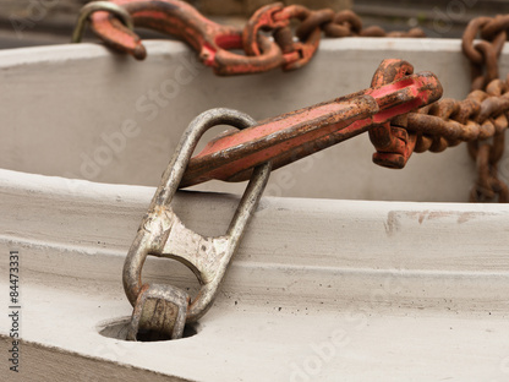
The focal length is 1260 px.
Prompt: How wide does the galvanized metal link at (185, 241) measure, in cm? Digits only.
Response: 7.3

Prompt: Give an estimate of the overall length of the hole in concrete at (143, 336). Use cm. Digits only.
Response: 7.5

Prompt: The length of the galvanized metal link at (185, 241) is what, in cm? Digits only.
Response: 17.7

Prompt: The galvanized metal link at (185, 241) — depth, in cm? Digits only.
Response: 96.9

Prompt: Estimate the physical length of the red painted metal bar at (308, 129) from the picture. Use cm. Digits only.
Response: 21.4

